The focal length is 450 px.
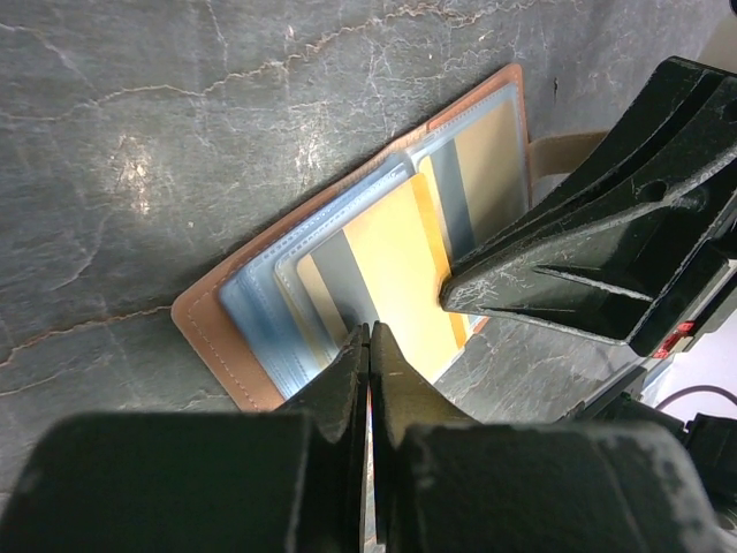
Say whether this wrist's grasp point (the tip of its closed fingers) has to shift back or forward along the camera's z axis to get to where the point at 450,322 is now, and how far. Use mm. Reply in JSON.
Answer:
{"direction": "forward", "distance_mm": 39}

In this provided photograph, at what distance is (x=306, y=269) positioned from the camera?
13.4 cm

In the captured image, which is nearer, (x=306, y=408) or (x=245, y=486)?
(x=245, y=486)

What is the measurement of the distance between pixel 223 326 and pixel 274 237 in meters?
0.028

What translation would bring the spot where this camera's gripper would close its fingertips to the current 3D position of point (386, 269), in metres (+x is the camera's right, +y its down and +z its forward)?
(0.006, -0.023, 0.006)

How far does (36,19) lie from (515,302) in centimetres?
16.2

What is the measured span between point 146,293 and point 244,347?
0.103ft

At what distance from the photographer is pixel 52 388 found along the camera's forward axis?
10.1 centimetres

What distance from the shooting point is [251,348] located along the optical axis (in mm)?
130

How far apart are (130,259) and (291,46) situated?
2.63 inches

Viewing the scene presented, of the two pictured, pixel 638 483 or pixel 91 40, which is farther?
pixel 91 40

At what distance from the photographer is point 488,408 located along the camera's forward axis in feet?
0.885

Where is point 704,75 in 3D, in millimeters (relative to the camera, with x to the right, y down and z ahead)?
(113, -70, 153)

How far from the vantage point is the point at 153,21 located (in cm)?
9.3

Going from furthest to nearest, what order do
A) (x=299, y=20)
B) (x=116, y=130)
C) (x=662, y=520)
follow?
1. (x=299, y=20)
2. (x=116, y=130)
3. (x=662, y=520)

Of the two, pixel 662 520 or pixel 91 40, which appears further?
pixel 91 40

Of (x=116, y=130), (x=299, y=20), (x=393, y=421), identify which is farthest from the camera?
(x=299, y=20)

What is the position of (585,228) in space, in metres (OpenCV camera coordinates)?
(0.074, -0.017, 0.158)

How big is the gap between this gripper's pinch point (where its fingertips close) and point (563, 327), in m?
0.084

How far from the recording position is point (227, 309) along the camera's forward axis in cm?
12.2

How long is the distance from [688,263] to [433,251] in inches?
3.66

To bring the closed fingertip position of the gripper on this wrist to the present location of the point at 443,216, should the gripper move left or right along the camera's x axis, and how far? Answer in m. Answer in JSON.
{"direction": "right", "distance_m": 0.028}

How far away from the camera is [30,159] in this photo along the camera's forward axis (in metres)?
0.086

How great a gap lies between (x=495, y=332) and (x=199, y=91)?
0.192 meters

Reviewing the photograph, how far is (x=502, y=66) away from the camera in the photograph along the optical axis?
0.587 ft

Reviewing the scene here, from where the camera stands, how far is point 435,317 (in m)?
0.181

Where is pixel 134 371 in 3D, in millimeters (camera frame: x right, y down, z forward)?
(-61, 24, 113)
